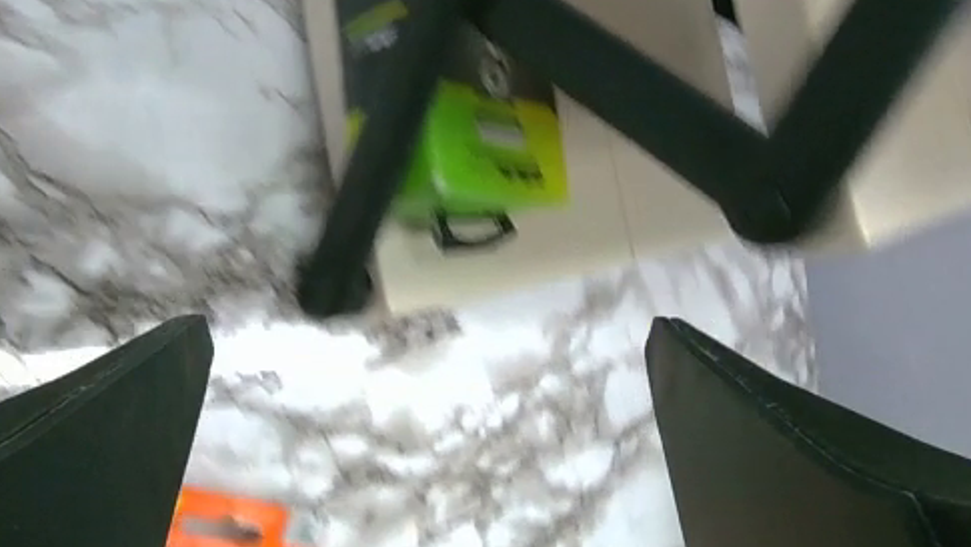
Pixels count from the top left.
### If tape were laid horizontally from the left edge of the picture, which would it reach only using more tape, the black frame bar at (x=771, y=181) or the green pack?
the black frame bar

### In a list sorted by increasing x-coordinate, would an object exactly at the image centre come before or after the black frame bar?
before

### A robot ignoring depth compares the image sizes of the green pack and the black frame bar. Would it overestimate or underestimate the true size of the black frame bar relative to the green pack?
overestimate

